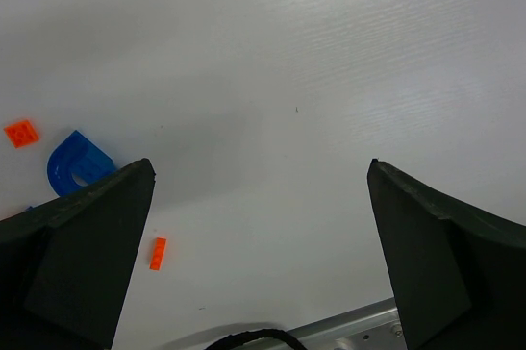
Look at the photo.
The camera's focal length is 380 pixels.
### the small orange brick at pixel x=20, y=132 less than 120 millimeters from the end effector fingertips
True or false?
false

